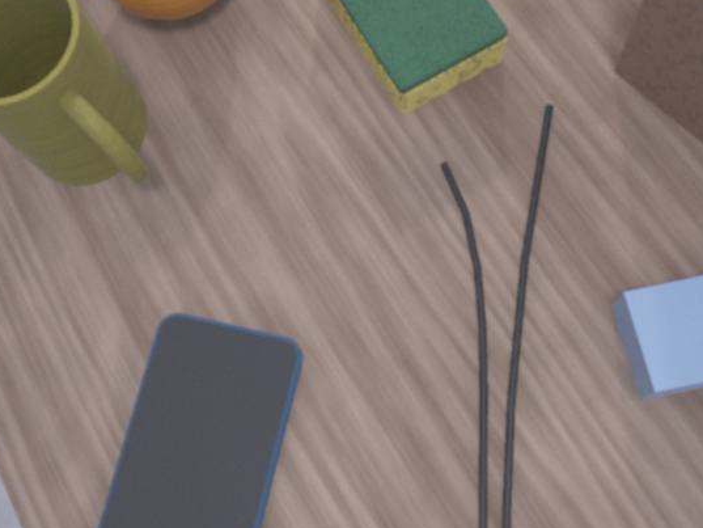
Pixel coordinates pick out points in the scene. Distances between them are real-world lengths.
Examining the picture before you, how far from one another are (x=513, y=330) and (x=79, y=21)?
242 mm

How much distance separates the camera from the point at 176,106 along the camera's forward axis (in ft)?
1.515

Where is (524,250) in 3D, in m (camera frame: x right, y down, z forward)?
(0.083, -0.006, 0.418)

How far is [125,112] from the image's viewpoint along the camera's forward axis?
0.428 meters

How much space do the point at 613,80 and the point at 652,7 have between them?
65 mm

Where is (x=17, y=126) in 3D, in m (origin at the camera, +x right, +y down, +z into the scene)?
(-0.152, -0.063, 0.382)

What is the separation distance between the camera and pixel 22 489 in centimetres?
41.1

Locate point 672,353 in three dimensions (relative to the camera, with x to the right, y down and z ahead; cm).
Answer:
(13.6, 3.8, 37.6)

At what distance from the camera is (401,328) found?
1.368ft

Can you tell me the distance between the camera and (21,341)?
1.418ft

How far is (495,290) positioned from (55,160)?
22.5 cm

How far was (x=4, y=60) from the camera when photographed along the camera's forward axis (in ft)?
1.400

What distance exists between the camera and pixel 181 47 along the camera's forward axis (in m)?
0.472

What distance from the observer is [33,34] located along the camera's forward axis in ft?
1.401

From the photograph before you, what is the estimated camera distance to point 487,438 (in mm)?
397

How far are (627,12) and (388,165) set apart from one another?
0.147m
